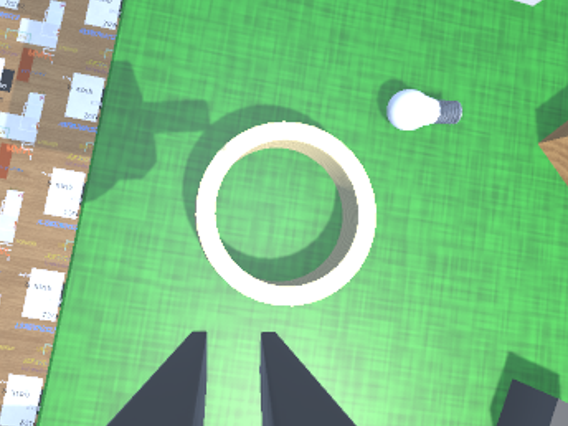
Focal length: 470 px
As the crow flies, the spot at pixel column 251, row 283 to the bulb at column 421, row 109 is 13.3 cm.
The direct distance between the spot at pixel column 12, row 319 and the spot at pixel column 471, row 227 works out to 104.9 cm.
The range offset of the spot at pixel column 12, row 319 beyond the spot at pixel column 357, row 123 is 73.3 cm.
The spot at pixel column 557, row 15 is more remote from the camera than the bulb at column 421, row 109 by 5.0 cm.
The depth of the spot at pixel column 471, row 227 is 29.3 cm.
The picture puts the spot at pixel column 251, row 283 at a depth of 23.7 cm.
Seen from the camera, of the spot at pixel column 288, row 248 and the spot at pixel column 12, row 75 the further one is the spot at pixel column 12, row 75.
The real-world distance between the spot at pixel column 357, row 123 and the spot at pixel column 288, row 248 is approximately 8.5 cm.
